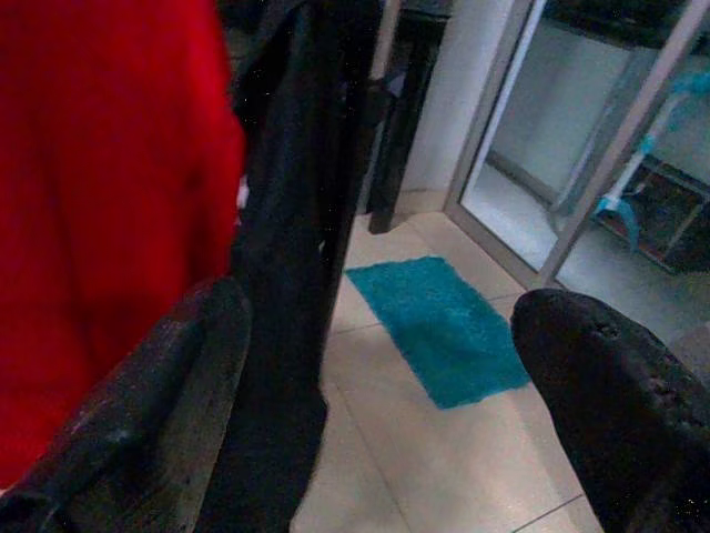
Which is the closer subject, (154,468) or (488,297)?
(154,468)

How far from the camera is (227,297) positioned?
8.5 cm

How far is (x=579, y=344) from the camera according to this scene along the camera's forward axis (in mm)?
79

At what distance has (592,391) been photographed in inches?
2.95

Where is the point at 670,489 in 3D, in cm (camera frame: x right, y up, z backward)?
(4.2, -3.0, -6.0)

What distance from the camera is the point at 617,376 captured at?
0.227 ft

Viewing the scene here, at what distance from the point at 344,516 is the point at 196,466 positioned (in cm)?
83.6

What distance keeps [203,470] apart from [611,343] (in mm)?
69

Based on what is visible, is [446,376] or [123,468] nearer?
[123,468]

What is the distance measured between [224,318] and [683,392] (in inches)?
2.84

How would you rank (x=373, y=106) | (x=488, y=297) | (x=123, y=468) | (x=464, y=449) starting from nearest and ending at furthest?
(x=123, y=468)
(x=373, y=106)
(x=464, y=449)
(x=488, y=297)

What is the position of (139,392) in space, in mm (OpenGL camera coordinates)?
(-29, -18, -61)

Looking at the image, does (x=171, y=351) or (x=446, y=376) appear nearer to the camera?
(x=171, y=351)

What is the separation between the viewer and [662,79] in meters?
0.965

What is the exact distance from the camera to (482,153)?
1466 millimetres

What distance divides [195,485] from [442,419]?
37.42 inches

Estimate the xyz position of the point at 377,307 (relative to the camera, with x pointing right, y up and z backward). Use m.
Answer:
(0.059, -0.116, -1.187)

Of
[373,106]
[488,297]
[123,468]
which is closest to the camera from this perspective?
[123,468]

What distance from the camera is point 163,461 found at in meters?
0.062

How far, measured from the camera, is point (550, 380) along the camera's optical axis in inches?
3.46

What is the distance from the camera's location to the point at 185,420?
0.067 meters

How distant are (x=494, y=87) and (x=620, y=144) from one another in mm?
432

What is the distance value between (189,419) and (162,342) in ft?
0.040
